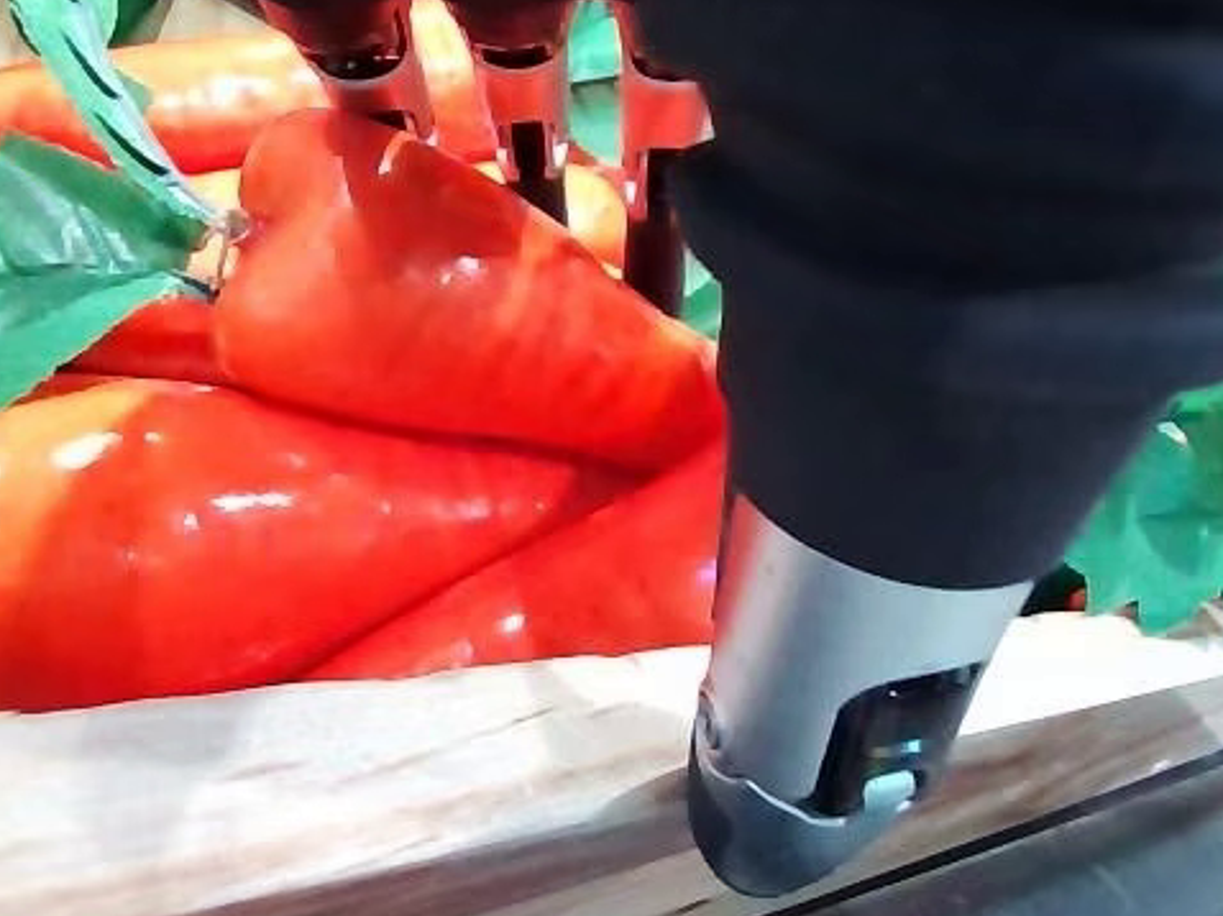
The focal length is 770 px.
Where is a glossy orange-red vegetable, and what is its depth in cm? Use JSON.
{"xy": [397, 295], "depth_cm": 11.5}
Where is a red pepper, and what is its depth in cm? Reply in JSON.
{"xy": [129, 538], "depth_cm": 10.7}
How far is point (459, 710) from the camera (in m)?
0.096
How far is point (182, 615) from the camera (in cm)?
10.6
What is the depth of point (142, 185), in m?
0.125
